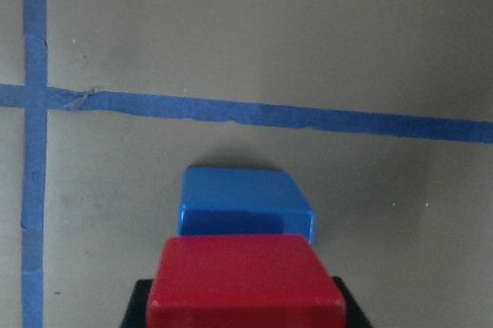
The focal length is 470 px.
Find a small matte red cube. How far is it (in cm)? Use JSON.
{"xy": [242, 305], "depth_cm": 12.8}
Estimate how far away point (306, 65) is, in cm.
20.5
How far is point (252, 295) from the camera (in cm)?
13.0
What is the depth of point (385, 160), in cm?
21.4
